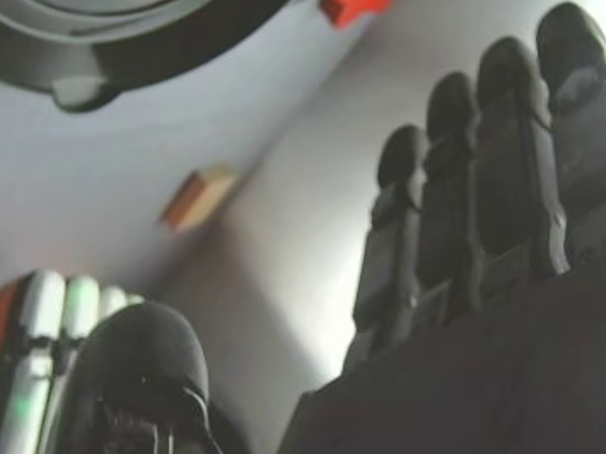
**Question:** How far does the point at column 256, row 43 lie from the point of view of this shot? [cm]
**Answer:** Roughly 27.9 cm.

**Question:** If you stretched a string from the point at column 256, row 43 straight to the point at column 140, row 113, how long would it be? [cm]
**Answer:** Somewhere around 6.4 cm.

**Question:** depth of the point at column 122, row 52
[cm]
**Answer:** Close to 21.8 cm.

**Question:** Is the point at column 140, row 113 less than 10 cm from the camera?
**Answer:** No.

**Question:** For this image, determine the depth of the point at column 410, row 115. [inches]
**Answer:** The point at column 410, row 115 sits about 13.8 in away.

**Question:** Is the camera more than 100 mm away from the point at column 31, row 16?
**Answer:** Yes.

